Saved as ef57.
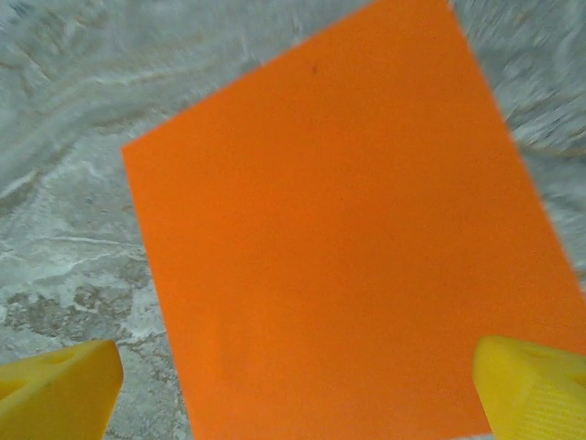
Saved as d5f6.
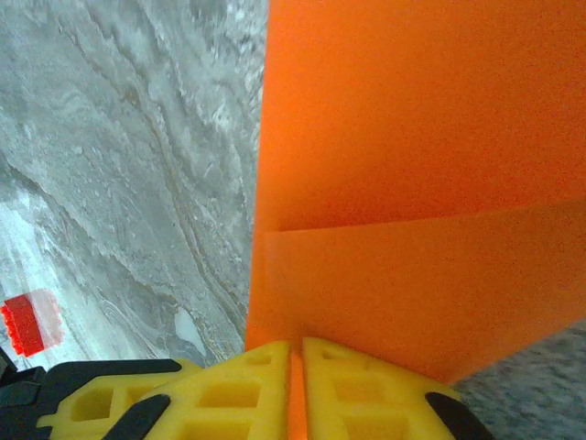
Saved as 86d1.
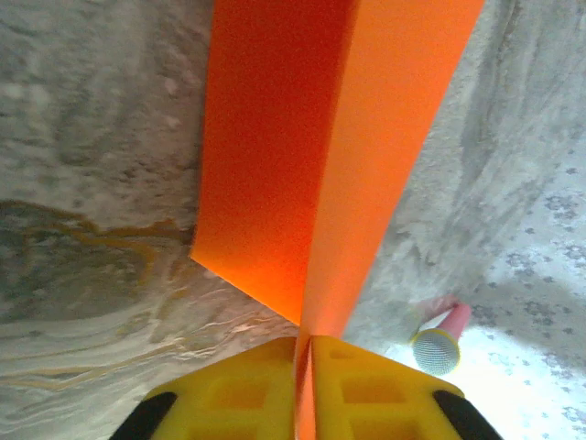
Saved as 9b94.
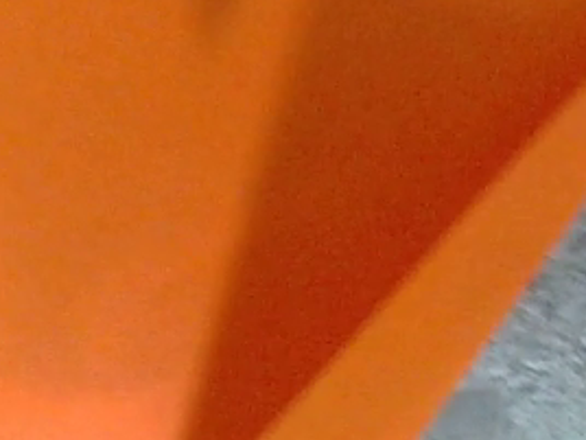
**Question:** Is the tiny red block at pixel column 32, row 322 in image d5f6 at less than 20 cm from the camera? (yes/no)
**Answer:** no

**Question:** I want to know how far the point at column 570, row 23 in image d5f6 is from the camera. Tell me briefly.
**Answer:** Maybe 4.6 cm.

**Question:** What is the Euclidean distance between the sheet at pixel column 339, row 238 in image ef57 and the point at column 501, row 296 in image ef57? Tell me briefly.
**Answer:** Best guess: 7.1 cm.

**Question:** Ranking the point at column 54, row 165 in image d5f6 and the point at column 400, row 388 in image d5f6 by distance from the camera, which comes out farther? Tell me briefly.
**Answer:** The point at column 54, row 165 in image d5f6 is the more distant one.

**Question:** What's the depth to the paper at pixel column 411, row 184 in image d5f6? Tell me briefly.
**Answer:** Somewhere near 6.7 cm.

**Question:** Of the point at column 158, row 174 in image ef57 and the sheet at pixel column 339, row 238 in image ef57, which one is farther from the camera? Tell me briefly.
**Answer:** I'd go with the point at column 158, row 174 in image ef57.

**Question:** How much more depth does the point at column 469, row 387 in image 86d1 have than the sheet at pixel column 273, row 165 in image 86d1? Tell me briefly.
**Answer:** Roughly 57.8 cm.

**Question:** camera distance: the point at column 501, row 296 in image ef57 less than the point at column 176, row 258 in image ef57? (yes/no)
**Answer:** yes

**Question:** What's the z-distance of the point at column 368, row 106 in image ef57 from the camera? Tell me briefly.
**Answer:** Estimated at 16.8 cm.

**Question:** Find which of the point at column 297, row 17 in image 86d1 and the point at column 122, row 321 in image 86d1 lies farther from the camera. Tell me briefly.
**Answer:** The point at column 122, row 321 in image 86d1 is more distant.

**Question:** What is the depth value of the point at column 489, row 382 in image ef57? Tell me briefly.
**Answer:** Estimated at 8.8 cm.

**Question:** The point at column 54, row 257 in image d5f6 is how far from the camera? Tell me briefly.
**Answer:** Its depth is about 26.6 cm.

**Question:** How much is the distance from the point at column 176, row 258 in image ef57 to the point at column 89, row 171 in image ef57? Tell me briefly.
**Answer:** Roughly 9.2 cm in a straight line.

